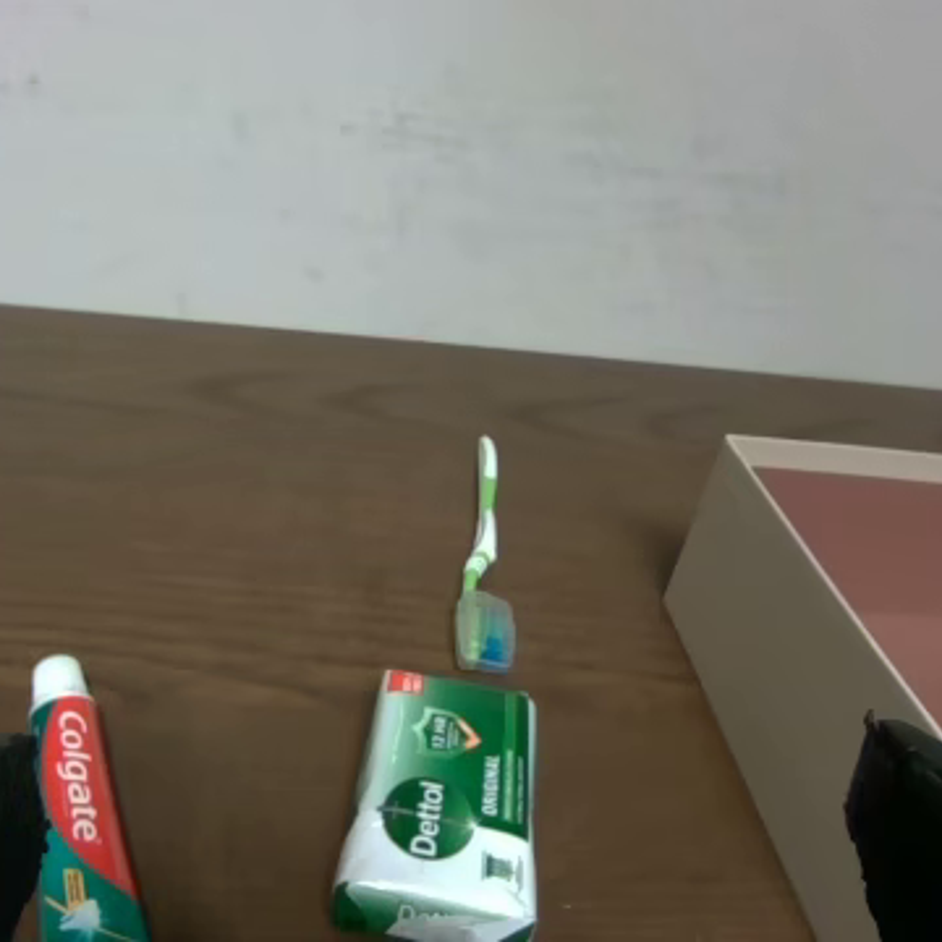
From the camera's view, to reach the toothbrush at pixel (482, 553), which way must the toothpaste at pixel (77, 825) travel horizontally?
right

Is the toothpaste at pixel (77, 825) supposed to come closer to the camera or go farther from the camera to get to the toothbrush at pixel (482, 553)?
farther

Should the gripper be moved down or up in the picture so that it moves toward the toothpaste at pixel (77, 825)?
down

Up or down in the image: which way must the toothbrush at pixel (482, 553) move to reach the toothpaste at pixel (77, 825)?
down

